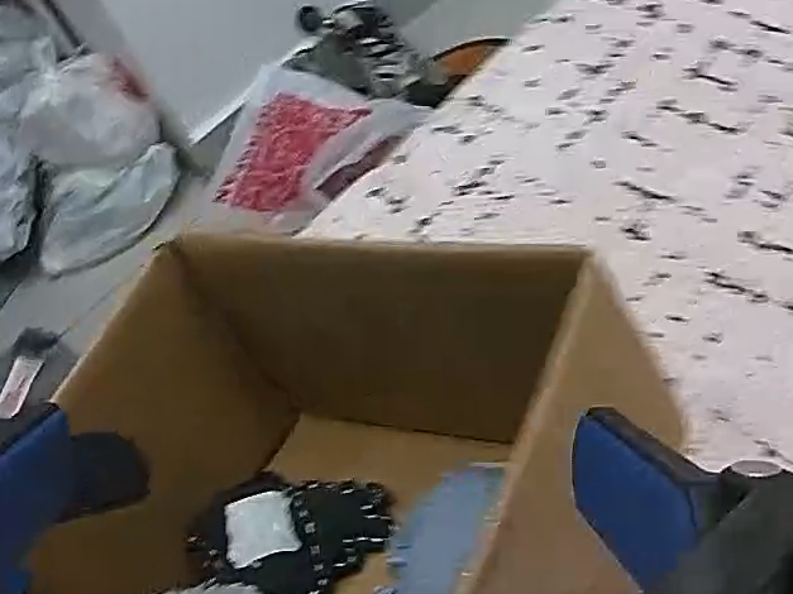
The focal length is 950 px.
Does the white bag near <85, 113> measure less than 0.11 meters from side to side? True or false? false
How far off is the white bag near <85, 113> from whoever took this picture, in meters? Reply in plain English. In this image, the depth of the white bag near <85, 113> is roughly 1.32 meters.
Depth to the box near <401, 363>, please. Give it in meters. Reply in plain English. From the lens, the box near <401, 363> is about 0.28 meters away.
